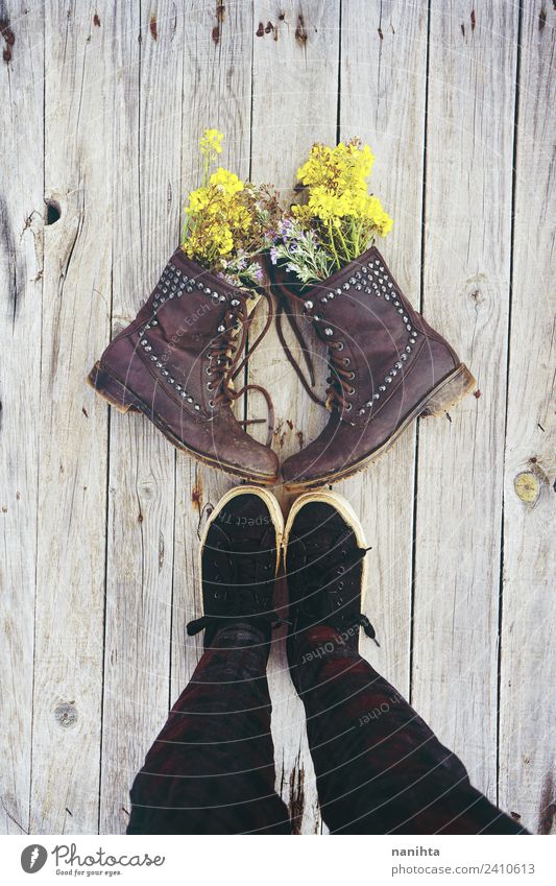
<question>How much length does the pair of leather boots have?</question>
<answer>0.460 metres</answer>
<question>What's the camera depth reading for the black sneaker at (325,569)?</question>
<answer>0.950 metres</answer>
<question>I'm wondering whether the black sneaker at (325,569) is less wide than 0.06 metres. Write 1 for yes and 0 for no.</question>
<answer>0</answer>
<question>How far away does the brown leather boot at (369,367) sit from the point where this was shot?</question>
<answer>0.916 metres</answer>
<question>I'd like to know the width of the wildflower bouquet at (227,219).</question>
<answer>0.114 metres</answer>
